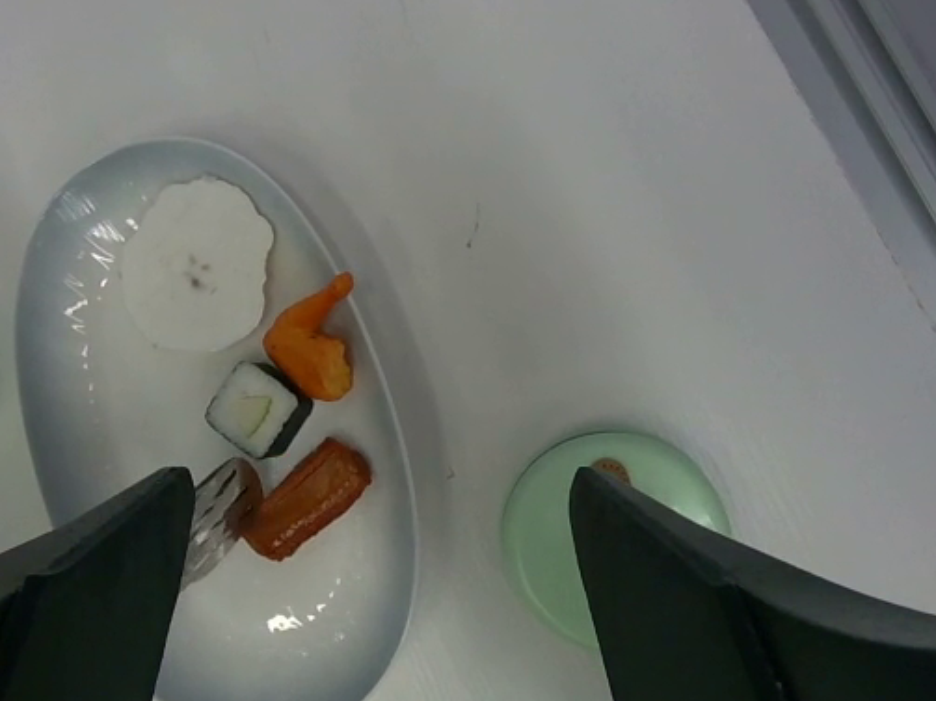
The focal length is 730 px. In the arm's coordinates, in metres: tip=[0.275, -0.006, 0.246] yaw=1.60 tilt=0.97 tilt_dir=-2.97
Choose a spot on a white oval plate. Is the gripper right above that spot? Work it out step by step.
White oval plate: pixel (278, 644)
Where the gripper would land: (477, 463)
Offset right in the image ≈ -0.106 m
Offset up in the image ≈ -0.095 m
Image right, in the arm's axes = (cos(yaw), sin(yaw)) = (cos(1.60), sin(1.60)) = (-0.029, 1.000)
Image up, in the arm's axes = (-sin(yaw), cos(yaw)) = (-1.000, -0.029)
Move = offset right · image right + offset up · image up = -0.106 · (-0.029, 1.000) + (-0.095) · (-1.000, -0.029) = (0.098, -0.103) m
New position = tip + move = (0.275, -0.006) + (0.098, -0.103) = (0.373, -0.109) m
Distance to move = √(0.098² + (-0.103)²) = 0.142 m
Lined up (within 0.02 m)? 0.142 ≥ 0.02, so no
